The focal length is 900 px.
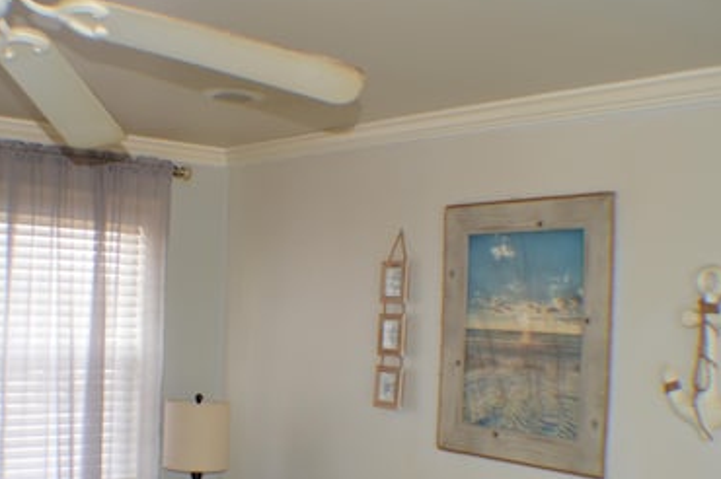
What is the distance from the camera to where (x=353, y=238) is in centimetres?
402

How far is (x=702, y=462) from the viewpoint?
285 cm

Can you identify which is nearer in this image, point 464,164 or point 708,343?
point 708,343

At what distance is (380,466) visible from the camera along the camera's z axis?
3.78 meters

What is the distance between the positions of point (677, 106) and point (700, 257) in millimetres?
493

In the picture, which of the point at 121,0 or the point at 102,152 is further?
the point at 102,152

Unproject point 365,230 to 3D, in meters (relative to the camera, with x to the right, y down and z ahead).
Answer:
(0.02, -0.04, 3.97)

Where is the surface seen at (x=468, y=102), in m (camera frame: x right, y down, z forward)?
(0.39, -0.51, 3.47)

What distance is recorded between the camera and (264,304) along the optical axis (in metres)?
4.45

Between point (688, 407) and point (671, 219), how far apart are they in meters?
0.60

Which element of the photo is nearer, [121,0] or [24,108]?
[121,0]

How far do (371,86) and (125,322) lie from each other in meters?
1.81

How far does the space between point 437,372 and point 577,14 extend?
161cm

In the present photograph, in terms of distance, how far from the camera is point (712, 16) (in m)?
2.45

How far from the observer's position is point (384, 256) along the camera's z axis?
3.88 meters

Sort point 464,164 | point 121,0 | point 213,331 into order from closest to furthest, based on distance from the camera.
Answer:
point 121,0, point 464,164, point 213,331

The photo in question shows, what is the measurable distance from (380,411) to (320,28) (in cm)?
181

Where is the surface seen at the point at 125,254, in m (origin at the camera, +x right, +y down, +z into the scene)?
(-1.13, 0.07, 4.28)

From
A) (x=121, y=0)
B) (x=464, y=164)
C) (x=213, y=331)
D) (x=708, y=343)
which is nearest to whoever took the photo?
(x=121, y=0)

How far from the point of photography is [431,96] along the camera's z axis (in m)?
3.38

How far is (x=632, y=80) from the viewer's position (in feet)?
10.1

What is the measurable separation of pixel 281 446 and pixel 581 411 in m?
1.64

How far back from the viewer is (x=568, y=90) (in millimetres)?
3240
